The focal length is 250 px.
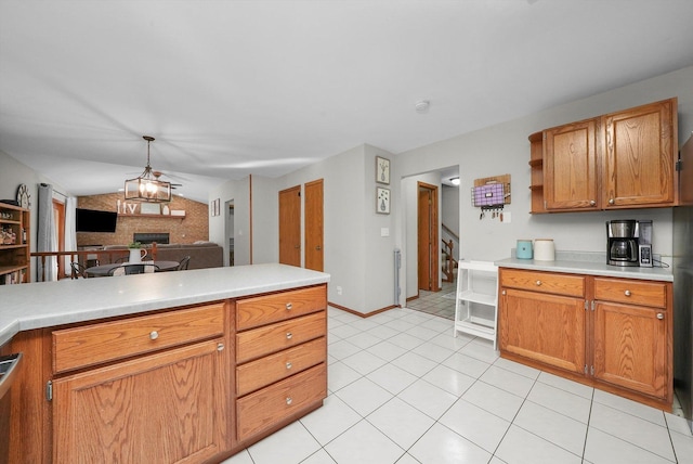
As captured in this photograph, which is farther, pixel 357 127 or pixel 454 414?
pixel 357 127

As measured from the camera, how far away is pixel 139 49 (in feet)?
5.74

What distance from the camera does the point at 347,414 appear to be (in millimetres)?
1649

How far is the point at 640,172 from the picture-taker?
6.31ft

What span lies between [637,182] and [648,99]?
0.76 m

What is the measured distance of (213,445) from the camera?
1233mm

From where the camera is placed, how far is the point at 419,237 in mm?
4992

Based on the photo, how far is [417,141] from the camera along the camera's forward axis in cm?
348

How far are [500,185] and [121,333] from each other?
331 cm

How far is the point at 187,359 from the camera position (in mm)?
1161

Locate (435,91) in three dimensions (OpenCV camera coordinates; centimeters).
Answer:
(81, -127, 229)

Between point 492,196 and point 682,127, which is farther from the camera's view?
point 492,196

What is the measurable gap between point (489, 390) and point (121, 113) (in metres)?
4.28

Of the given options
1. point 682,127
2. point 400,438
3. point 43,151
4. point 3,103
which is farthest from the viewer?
point 43,151

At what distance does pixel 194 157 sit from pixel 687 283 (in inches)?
224

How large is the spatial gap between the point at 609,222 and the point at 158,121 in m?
4.55

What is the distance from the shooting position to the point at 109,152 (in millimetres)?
3922

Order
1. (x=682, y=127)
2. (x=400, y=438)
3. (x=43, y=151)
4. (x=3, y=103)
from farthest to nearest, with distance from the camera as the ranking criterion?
1. (x=43, y=151)
2. (x=3, y=103)
3. (x=682, y=127)
4. (x=400, y=438)

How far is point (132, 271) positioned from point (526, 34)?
13.3 ft

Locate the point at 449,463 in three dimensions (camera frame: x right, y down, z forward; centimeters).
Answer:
(53, 118, 130)

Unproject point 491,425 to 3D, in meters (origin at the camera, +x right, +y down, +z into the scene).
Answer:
(0.88, 1.18, 1.55)

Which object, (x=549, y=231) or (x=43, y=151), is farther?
(x=43, y=151)

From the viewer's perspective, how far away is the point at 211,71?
201cm
